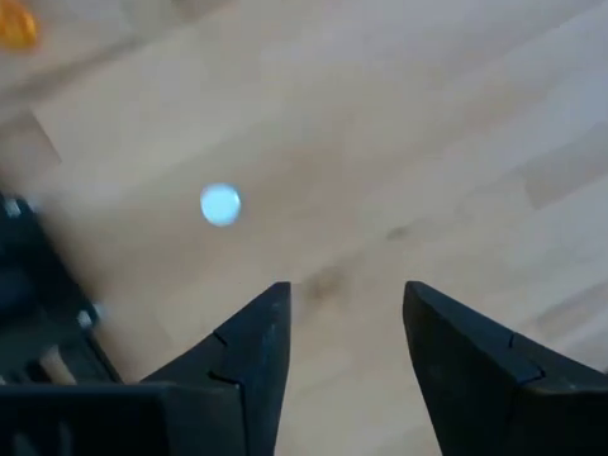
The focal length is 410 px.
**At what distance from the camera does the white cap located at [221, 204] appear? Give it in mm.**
The camera is 298 mm from the white cap located at [221, 204].

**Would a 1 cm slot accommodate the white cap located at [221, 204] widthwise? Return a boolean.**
False

